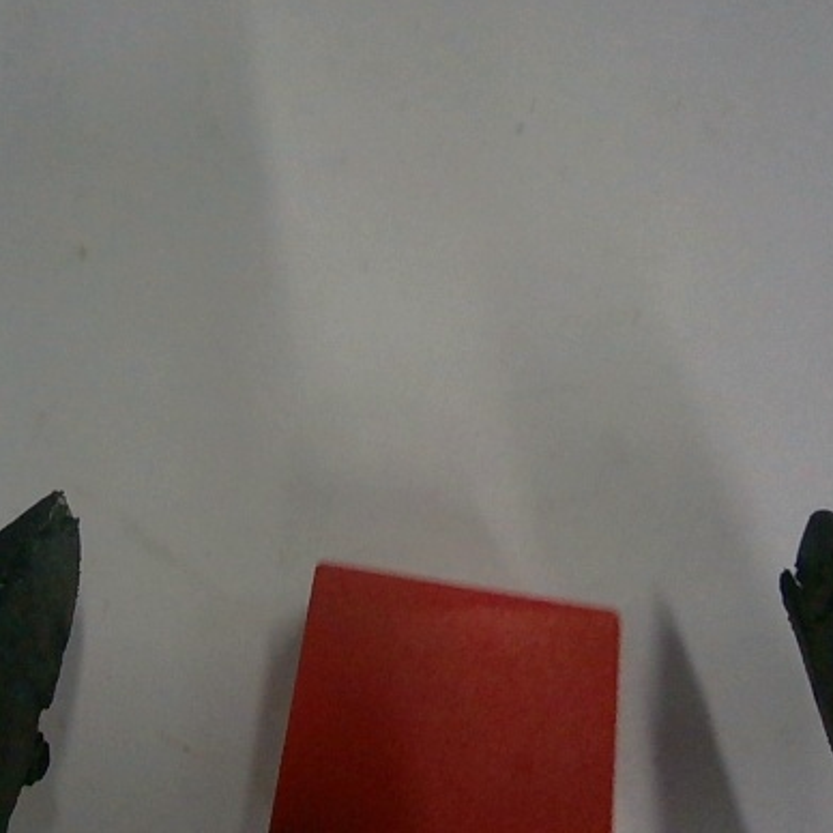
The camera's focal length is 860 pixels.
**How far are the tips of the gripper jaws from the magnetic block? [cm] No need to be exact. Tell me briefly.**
About 2 cm.

